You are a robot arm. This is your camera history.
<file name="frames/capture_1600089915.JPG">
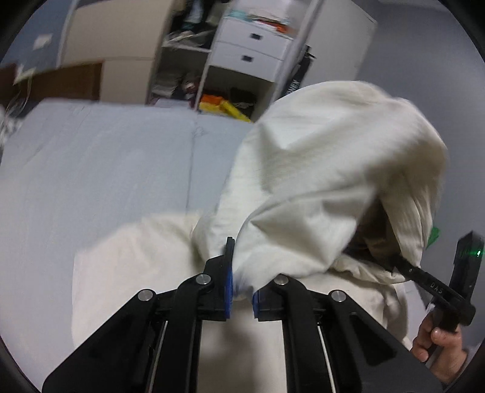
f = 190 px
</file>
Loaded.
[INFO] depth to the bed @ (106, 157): 13.9 inches
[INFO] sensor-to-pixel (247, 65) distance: 41.9 inches
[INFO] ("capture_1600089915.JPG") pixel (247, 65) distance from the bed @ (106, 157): 45.2 inches
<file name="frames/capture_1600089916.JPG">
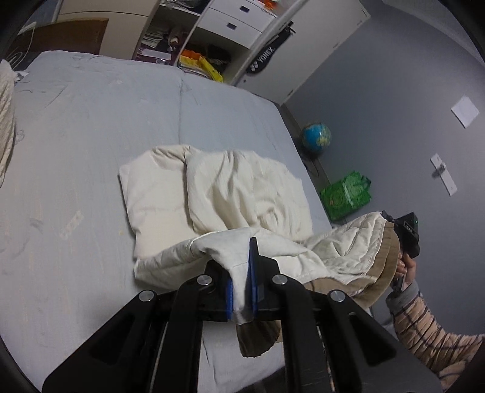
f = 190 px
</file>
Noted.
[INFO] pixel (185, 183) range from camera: 16.6 inches
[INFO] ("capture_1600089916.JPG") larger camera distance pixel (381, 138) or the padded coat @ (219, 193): pixel (381, 138)
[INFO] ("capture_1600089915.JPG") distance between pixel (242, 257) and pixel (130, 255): 7.1 inches
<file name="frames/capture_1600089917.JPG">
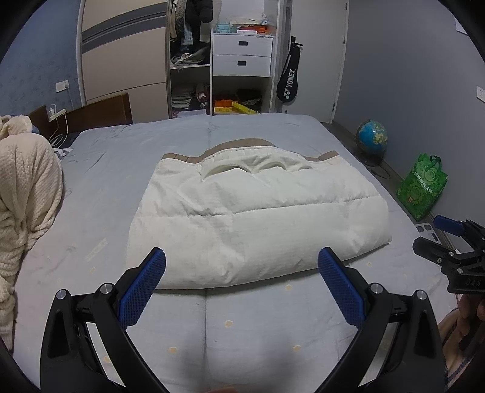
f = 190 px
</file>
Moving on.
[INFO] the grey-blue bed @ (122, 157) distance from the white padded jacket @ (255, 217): 25.7 inches
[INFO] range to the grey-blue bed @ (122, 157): 25.0 inches
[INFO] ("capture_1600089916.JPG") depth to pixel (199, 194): 14.4 inches
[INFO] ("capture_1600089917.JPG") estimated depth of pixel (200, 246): 10.5 inches
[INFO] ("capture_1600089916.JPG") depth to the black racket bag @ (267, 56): 61.5 inches
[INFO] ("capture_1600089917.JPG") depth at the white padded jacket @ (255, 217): 11.2 inches
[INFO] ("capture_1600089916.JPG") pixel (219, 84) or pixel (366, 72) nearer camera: pixel (219, 84)
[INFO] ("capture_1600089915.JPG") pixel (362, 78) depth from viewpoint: 56.4 inches
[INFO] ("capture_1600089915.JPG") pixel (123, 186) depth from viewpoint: 12.3 inches
